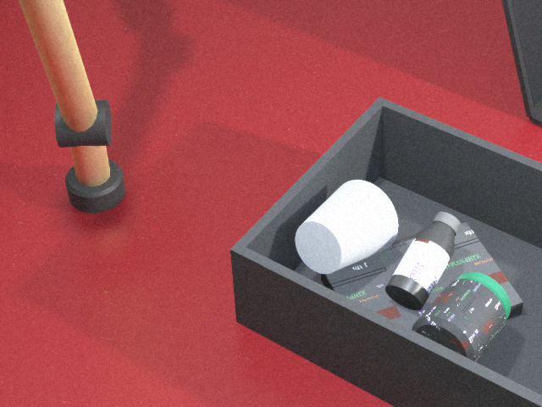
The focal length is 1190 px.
Using depth, how far is the jar at (466,315) from the bottle at (423,263)?
Answer: about 10 cm
the point at (538,131) further from lens than the cup at (347,227)
Answer: yes
Give me the range from the camera to the jar at (466,315).
Answer: about 120 cm
Of the point at (427,391) and the point at (91,164), which has the smaller depth?
Answer: the point at (427,391)
Of the point at (445,252) and the point at (493,22), which has the smaller depth?
Answer: the point at (445,252)
The bottle at (423,263) vs the point at (246,16): is the first one farther from the camera?
Answer: no
Work out how far the point at (357,137) is from the camera's viewpoint.
Answer: about 139 cm
